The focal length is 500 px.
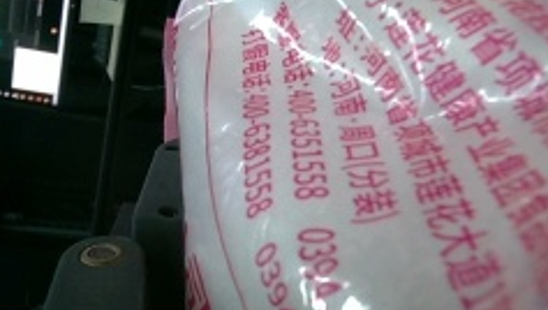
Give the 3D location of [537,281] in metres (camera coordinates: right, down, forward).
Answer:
(0.030, 0.015, 0.059)

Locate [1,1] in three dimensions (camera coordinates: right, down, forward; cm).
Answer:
(-92.0, -51.8, 164.5)

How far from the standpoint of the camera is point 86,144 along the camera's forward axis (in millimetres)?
1869

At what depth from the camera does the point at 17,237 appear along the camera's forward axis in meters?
1.635

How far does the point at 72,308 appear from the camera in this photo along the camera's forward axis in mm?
63

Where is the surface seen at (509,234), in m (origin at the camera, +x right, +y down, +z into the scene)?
(0.028, 0.010, 0.063)

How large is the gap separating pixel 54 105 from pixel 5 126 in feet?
0.769

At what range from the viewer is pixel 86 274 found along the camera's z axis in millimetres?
70

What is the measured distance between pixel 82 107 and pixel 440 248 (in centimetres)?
185.9

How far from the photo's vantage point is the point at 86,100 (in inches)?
69.64

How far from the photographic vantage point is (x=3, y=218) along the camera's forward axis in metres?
1.779

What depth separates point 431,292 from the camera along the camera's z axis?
0.063 meters

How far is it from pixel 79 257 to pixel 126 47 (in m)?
1.200

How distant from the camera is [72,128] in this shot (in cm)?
184.6

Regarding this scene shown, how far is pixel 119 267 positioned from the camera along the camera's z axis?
0.238 ft
